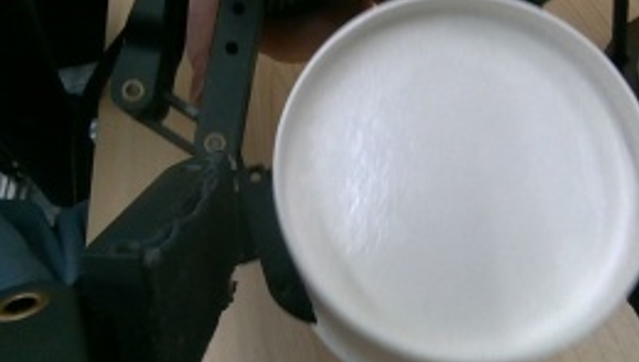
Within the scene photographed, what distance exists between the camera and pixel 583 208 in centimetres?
7.3

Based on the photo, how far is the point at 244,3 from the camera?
13.2 cm

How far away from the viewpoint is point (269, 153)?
0.30 metres

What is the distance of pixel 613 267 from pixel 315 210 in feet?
0.14

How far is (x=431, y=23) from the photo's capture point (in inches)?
2.99

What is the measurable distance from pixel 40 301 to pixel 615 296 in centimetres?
7.3

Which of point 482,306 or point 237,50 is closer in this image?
point 482,306

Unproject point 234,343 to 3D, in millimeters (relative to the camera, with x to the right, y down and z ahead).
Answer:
(-37, 72, 247)

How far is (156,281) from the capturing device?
0.07 metres

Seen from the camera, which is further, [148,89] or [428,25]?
[148,89]

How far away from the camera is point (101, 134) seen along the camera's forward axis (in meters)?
0.36

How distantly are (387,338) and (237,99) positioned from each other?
0.249 feet

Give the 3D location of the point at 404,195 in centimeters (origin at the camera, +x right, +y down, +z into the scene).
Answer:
(1.2, 0.2, 7.5)

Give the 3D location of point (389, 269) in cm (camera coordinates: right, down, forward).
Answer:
(1.0, 1.2, 7.5)

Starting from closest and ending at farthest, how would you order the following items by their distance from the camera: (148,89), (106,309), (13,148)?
(106,309) → (148,89) → (13,148)

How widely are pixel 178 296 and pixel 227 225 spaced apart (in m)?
0.02

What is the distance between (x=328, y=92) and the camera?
77 mm

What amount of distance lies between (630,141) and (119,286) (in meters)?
0.07

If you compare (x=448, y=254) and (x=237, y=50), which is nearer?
(x=448, y=254)

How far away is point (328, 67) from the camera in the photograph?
77 millimetres

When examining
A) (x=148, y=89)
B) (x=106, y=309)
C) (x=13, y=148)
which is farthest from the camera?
(x=13, y=148)

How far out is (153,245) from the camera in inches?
2.75

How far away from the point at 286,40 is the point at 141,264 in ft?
0.41
